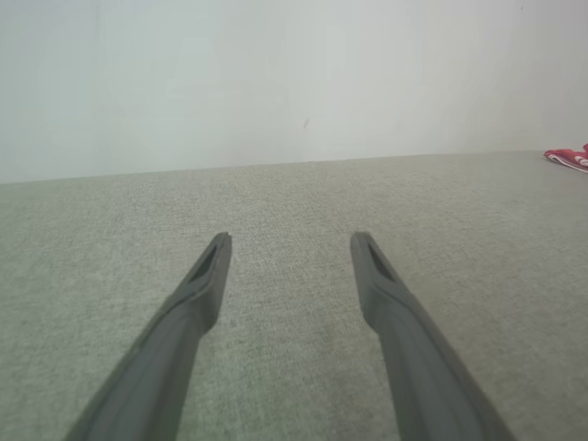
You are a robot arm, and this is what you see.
Pixel (x=538, y=337) to the pale wall at (x=262, y=79), how far? I need it in inches. Answer: 16.7
distance from camera to pixel (x=18, y=83)? I need it in inches. Answer: 13.4
The pale wall at (x=262, y=79) is how far from the camera? I need it in inches. Answer: 17.0
Quick one: pixel (x=378, y=214) or pixel (x=267, y=37), which is farther out from the camera? Answer: pixel (x=267, y=37)
From the camera, how far is pixel (x=332, y=35)? I need it in inches. Answer: 17.0
